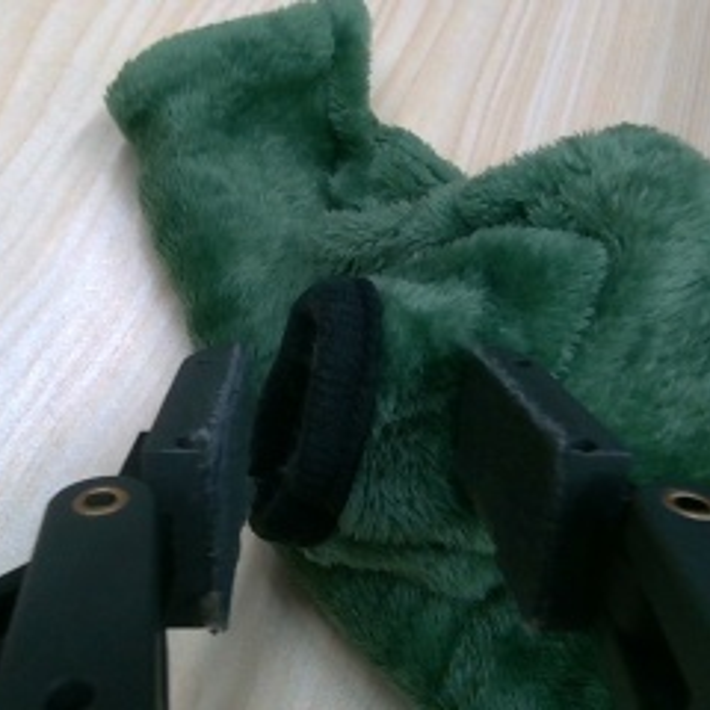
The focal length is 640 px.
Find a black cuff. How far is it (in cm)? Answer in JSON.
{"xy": [315, 406], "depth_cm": 9.5}
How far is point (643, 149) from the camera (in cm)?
12.2
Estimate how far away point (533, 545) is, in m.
0.077
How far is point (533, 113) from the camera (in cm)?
22.7
